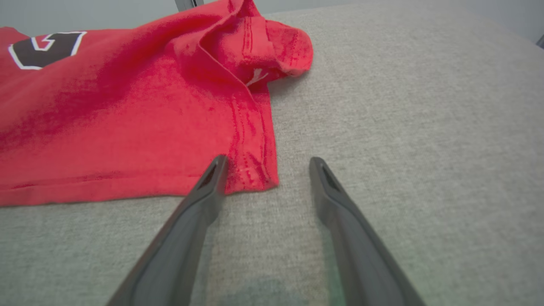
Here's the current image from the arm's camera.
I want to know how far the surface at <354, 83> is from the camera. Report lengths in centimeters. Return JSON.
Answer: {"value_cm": 14.5}
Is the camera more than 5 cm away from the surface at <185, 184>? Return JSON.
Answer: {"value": true}
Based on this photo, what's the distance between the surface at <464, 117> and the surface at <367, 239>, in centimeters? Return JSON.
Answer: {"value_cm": 11.5}
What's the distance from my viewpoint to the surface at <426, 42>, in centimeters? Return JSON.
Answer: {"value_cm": 17.9}
